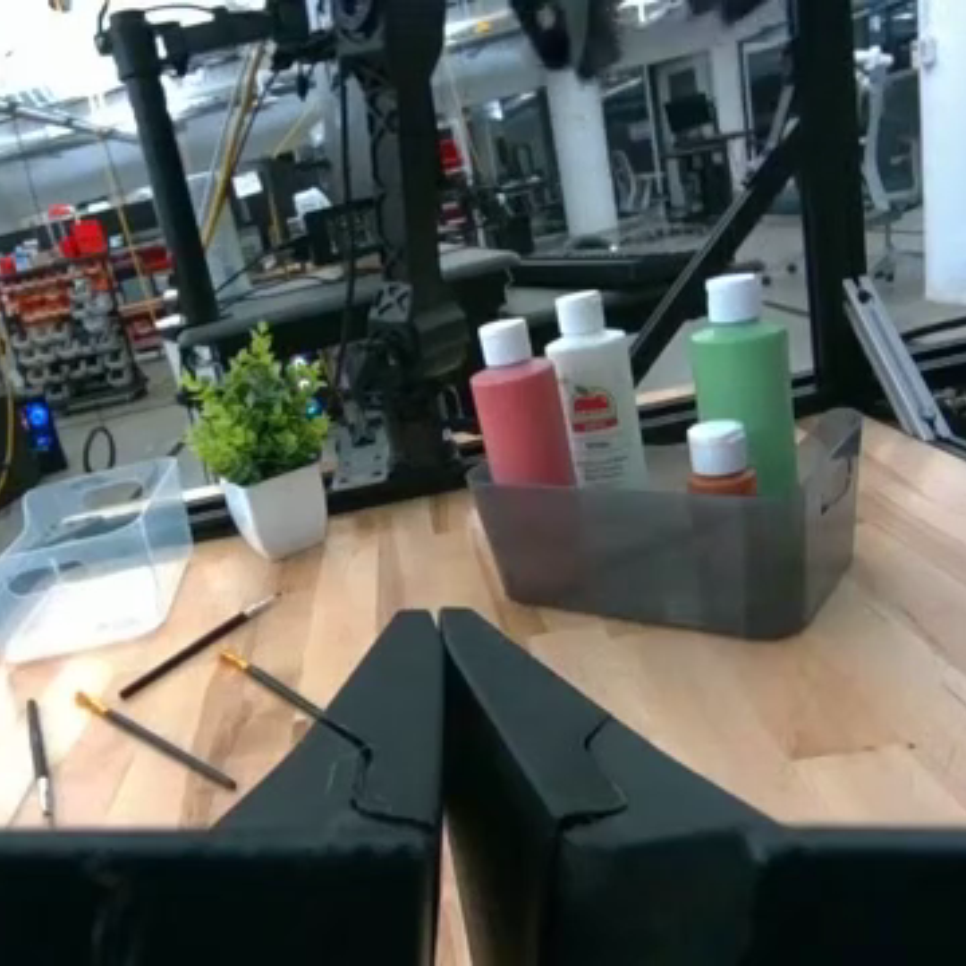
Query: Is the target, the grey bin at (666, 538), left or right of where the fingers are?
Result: Right.
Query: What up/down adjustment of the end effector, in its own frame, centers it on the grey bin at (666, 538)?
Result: 12.0 cm down.
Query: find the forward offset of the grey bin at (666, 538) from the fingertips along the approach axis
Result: 31.7 cm.
